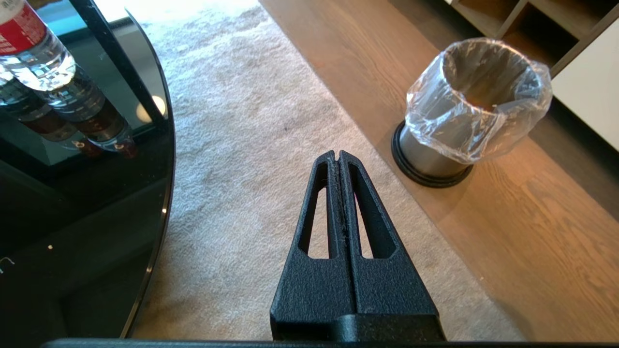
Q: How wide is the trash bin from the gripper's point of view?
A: about 225 mm
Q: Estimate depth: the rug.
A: about 916 mm
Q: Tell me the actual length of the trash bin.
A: about 364 mm
